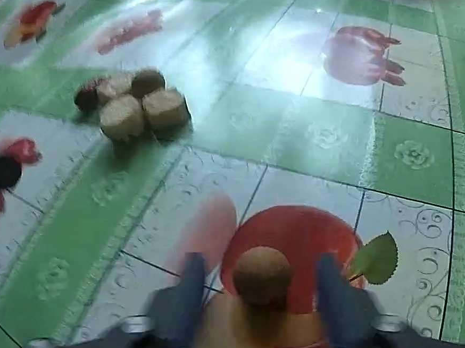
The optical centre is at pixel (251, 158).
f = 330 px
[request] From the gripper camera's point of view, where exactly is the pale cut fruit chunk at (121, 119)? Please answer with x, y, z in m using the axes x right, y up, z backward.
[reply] (-0.075, 0.034, -0.172)
